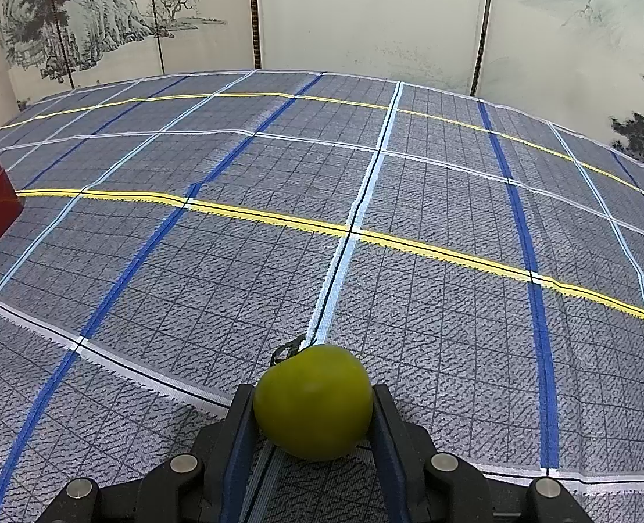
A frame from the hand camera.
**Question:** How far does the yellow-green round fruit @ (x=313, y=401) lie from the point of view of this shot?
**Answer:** Looks like 0.094 meters.

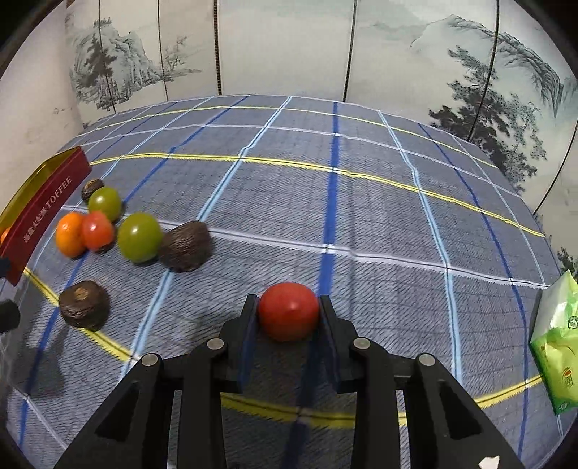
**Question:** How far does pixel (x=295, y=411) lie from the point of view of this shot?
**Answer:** Looks like 0.090 meters.

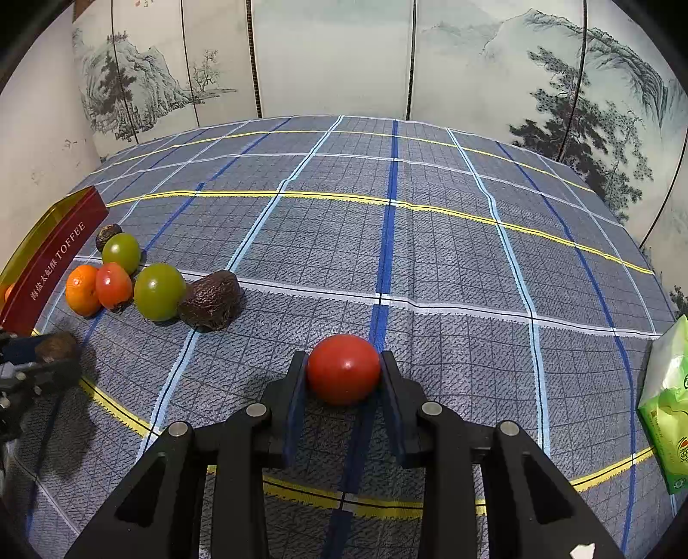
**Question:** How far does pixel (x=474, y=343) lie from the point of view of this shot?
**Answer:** Looks like 0.133 meters.

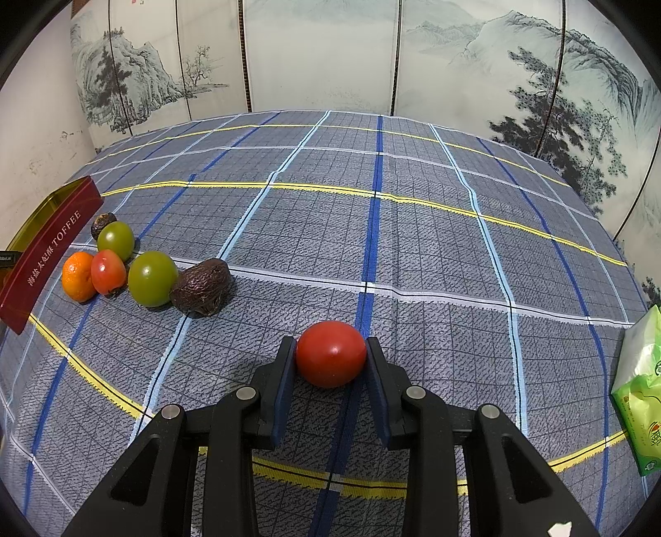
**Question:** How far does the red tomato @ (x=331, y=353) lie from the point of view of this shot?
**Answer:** Looks like 0.101 meters.

